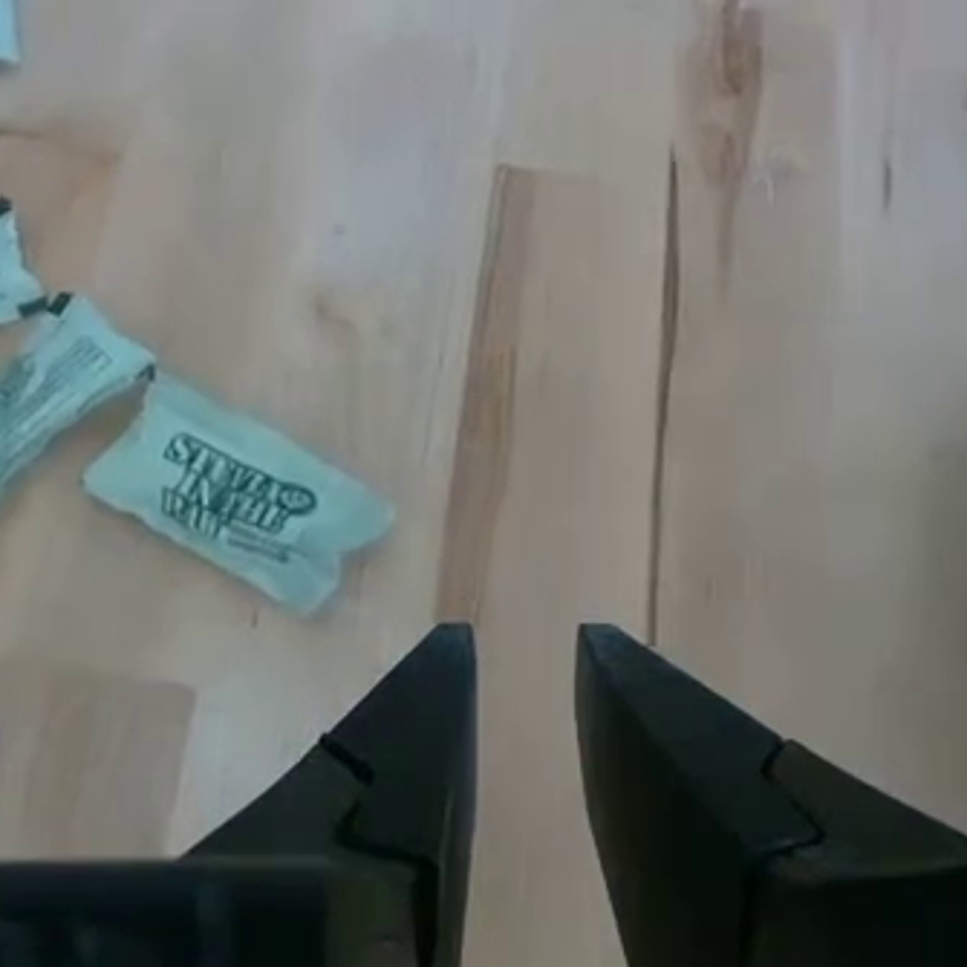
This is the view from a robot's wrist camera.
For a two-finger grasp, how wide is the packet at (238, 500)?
3.0 cm

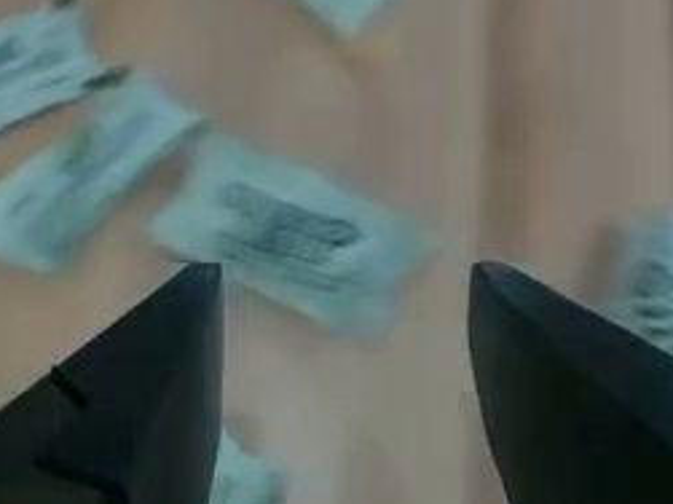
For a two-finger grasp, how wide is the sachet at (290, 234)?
3.0 cm

